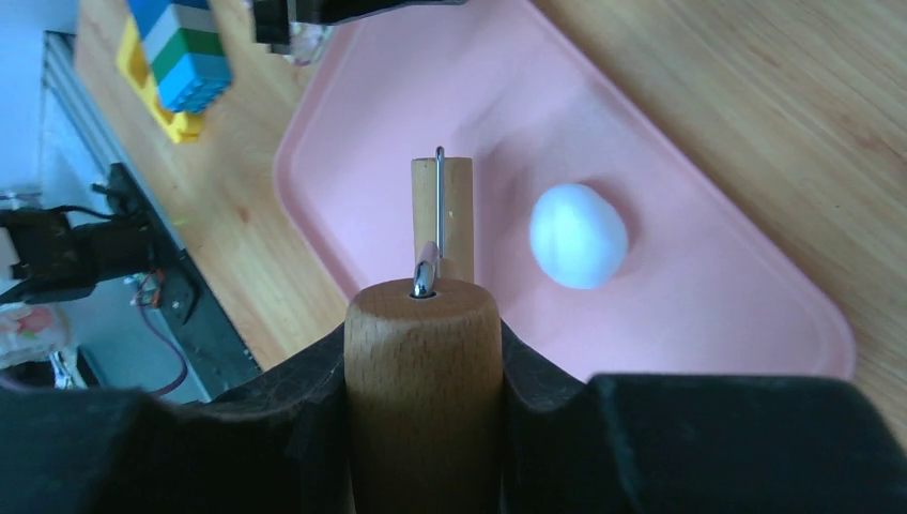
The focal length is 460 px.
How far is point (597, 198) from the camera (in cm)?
20.8
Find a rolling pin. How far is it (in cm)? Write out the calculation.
Pixel: (424, 369)
Edge pixels: (346, 364), (502, 364)
Size in pixels = 502 - 346 = 156 px
Real size ≈ 2.9 cm
Depth = focal length × real size / size in pixels = 460 × 2.9 / 156 = 8.6 cm
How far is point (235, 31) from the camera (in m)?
0.359
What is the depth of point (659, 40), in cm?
19.5
